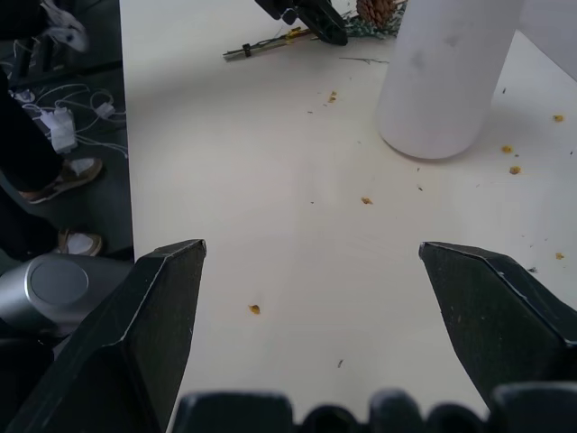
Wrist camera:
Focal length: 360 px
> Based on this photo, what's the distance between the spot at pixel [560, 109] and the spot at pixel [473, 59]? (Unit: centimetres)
approx 15.8 centimetres
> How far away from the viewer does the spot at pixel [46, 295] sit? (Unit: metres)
Depth: 0.322 metres.
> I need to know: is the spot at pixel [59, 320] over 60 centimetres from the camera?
no
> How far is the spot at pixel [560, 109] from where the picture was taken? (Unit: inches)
I'd say 11.8 inches.
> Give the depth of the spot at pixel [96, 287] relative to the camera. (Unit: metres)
0.351 metres, roughly.
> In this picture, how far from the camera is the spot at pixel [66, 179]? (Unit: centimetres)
It's 128.6 centimetres away.
